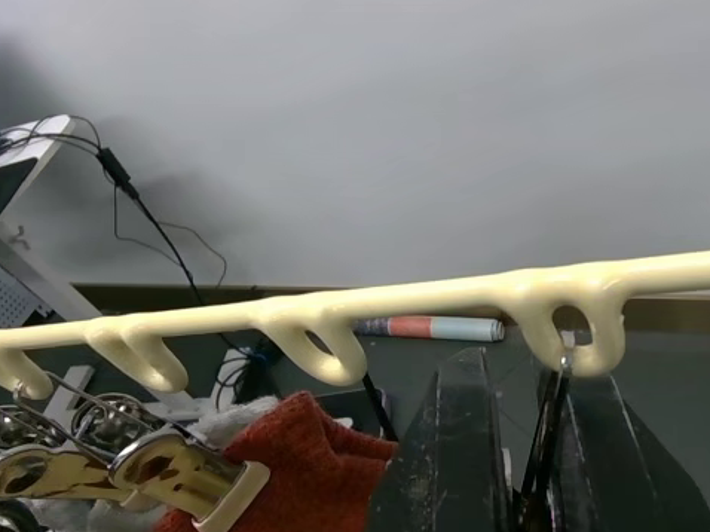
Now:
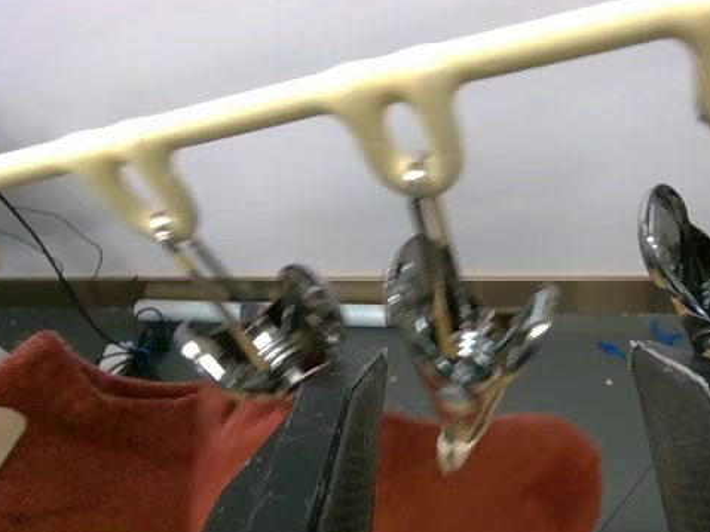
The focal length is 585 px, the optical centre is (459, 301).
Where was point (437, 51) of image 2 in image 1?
moved
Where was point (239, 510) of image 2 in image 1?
on the gripper
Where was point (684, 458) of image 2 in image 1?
on the gripper
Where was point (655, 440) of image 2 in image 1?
on the gripper
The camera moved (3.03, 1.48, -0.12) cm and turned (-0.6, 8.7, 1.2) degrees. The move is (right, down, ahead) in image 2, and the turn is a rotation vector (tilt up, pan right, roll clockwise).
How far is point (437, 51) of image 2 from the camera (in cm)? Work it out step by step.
Same point in image 1: it moved, so can't triangulate
Estimated depth ≈ 10.4 cm
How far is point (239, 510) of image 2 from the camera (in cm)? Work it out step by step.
Same point in image 1: it moves with the camera, so can't triangulate
Estimated depth ≈ 6.4 cm
